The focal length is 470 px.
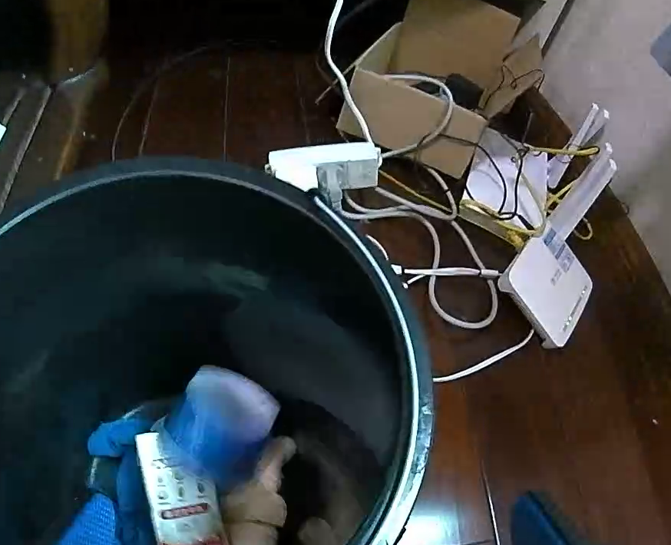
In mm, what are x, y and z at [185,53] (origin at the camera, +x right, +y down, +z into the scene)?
(-268, -421, 787)

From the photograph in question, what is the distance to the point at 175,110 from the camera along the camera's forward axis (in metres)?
0.67

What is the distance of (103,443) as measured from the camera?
1.116 feet

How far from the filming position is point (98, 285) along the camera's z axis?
270 millimetres

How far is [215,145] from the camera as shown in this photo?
0.63 metres

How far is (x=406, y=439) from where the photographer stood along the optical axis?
17.0 centimetres

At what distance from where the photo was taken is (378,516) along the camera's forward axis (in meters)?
0.15

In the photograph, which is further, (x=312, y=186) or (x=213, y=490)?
(x=312, y=186)

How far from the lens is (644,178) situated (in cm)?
57.9

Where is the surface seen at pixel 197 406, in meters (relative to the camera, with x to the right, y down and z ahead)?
(-0.098, 0.094, 0.316)

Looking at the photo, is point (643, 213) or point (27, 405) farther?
point (643, 213)

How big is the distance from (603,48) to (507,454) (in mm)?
652

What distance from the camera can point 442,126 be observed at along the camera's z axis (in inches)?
24.27

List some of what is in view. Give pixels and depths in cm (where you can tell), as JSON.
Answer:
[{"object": "white router", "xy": [548, 289], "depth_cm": 52.8}, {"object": "dark wooden floor", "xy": [576, 442], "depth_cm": 45.5}, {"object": "open cardboard box", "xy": [428, 80]}]

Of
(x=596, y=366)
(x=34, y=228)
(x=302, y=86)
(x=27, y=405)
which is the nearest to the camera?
(x=34, y=228)

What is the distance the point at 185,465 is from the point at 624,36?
2.669 feet

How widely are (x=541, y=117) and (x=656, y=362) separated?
1.590ft

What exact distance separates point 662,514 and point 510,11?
815 mm
